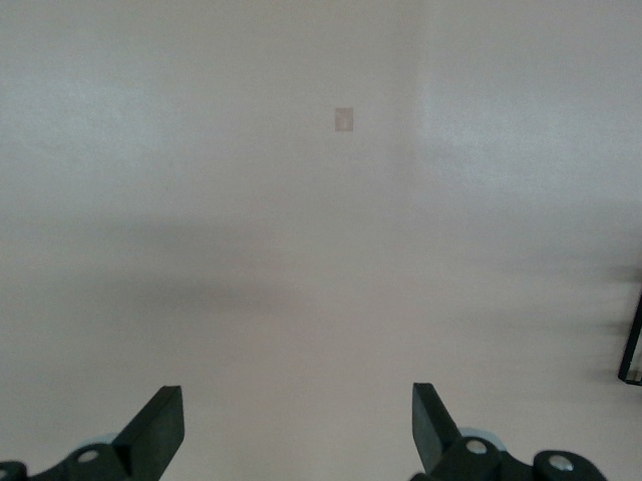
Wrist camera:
The estimated depth of the point at column 222, row 64 from the camera is 0.49 meters.
The camera is separated from the point at column 450, row 383 by 0.56 meters.
As the crow flies, the point at column 450, row 383 to the point at column 94, row 113 is 0.61 meters.
Between the point at column 84, row 33 and the point at column 261, row 82, the distance is 0.23 meters.
